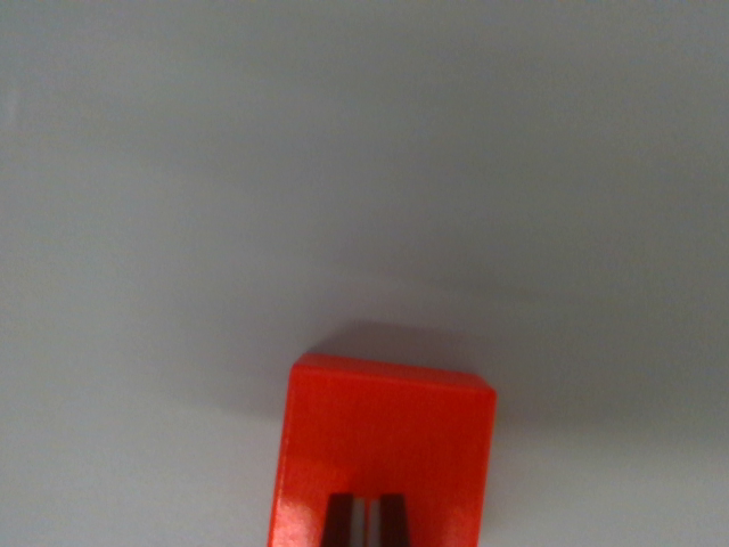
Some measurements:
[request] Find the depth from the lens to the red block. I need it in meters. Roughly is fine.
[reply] 0.15
